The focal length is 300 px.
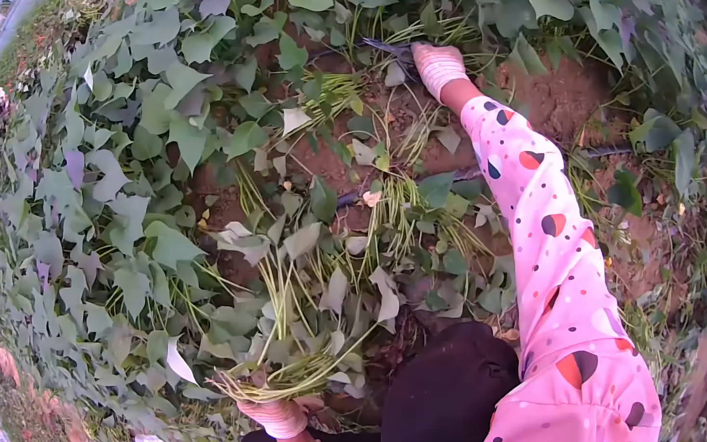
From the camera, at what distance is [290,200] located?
548 mm

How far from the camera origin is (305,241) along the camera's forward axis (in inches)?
17.42

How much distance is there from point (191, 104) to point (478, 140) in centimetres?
40.9

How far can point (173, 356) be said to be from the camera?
1.413 ft

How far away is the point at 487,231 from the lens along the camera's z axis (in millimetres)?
544

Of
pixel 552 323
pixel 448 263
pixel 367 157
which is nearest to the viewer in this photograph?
pixel 552 323

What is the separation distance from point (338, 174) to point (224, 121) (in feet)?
1.084

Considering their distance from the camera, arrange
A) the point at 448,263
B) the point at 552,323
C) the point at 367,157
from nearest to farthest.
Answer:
the point at 552,323 < the point at 448,263 < the point at 367,157

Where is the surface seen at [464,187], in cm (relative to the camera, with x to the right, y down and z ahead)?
(22.2, -6.8, 56.2)

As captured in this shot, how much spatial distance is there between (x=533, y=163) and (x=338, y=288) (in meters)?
0.348

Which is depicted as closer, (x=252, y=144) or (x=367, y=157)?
(x=252, y=144)

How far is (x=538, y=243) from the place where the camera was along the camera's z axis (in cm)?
25.1

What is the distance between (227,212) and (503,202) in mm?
630

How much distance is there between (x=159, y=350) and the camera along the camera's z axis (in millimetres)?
455

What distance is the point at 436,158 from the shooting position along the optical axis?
1.922 feet

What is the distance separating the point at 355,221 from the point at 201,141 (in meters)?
0.342

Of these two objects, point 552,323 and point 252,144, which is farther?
point 252,144

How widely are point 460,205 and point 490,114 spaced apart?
0.650 feet

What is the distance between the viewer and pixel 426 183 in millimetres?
416

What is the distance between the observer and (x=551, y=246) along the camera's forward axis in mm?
233

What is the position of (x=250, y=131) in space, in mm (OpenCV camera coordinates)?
(-172, -156, 469)

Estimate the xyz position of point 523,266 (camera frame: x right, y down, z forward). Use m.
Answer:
(0.169, 0.042, 0.256)
